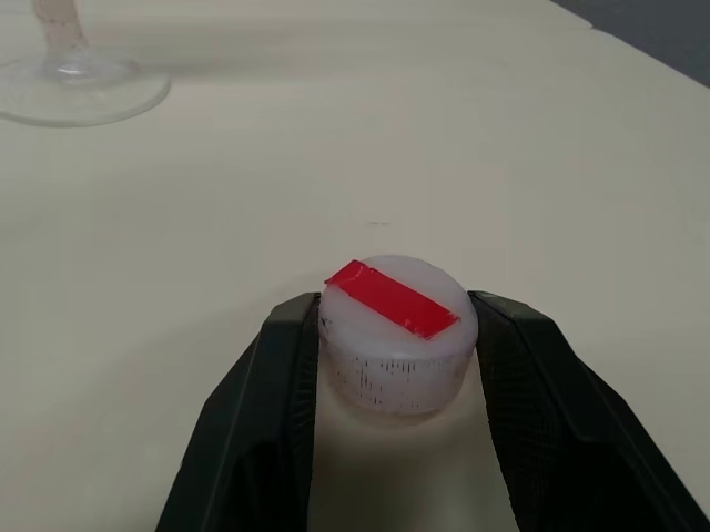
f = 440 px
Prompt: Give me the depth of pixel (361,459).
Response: about 8.9 cm

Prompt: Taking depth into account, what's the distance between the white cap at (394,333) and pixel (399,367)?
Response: about 0.7 cm

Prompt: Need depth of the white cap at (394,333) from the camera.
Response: about 8.6 cm

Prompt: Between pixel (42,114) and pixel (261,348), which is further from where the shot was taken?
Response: pixel (42,114)

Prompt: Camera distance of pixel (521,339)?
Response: about 7.3 cm

